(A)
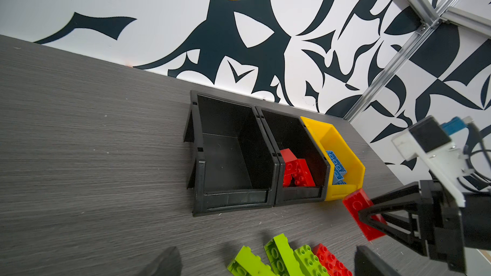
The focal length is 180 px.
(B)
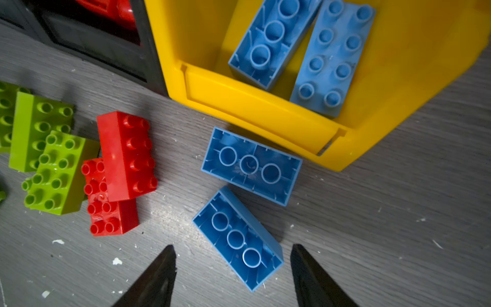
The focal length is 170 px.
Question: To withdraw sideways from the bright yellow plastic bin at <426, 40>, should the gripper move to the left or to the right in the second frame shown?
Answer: left

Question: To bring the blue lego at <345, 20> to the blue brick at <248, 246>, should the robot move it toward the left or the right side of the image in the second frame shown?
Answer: left

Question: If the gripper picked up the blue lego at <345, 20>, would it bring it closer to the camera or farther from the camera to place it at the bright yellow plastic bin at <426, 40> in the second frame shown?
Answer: closer

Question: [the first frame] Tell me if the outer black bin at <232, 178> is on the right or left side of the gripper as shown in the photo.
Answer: left

